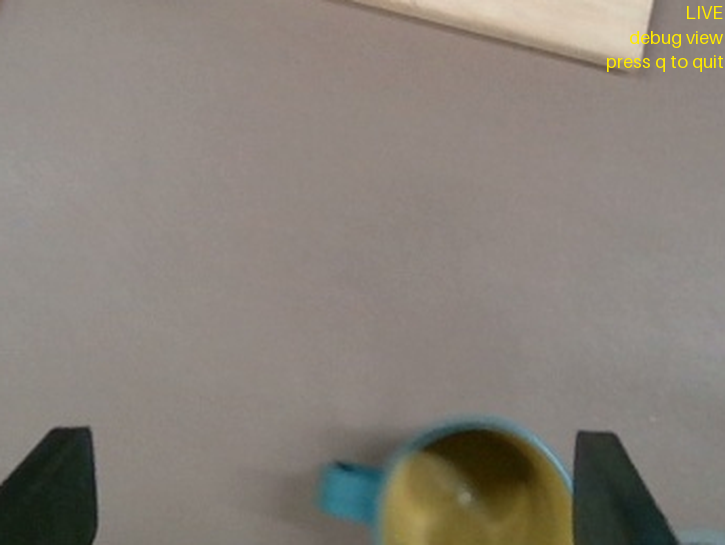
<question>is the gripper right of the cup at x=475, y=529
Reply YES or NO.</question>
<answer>NO.</answer>
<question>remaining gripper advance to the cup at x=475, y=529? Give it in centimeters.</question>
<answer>20.8</answer>
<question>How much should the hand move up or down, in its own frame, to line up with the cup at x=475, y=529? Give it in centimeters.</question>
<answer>down 12.6</answer>
